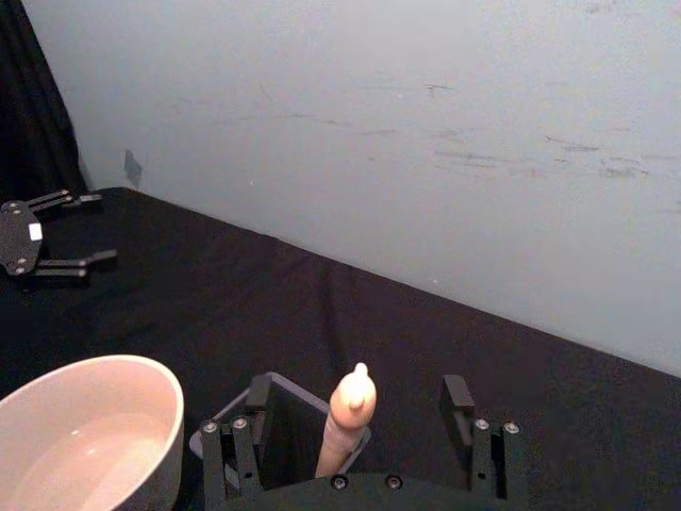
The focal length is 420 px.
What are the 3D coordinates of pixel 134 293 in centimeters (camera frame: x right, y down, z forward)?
(-24.3, 4.5, 49.9)

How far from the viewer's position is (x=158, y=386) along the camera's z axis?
290mm

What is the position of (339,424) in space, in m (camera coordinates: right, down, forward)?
(0.001, 0.063, 0.157)

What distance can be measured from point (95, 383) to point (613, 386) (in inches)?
15.97

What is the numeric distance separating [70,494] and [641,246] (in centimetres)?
45.4

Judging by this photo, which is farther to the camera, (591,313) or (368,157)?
(368,157)

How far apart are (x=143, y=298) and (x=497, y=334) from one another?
1.287ft

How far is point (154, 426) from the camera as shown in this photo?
0.995 feet

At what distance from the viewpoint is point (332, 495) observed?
0.313 feet

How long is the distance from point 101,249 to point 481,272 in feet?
1.71

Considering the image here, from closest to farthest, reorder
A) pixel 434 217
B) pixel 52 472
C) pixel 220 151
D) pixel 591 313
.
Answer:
pixel 52 472 → pixel 591 313 → pixel 434 217 → pixel 220 151

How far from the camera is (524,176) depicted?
14.32 inches

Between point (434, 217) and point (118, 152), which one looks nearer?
point (434, 217)

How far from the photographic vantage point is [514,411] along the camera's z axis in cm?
32.8

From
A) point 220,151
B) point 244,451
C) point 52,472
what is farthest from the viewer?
point 220,151

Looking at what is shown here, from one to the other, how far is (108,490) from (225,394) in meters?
0.11

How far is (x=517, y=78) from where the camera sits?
33.4 cm

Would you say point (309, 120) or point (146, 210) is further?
point (146, 210)

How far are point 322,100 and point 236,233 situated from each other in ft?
0.82

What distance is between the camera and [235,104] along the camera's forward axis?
0.55 meters

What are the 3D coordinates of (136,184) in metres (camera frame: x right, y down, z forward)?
(-0.385, -0.136, 0.798)

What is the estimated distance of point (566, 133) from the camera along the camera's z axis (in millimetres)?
330

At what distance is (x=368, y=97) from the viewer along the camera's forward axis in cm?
42.3
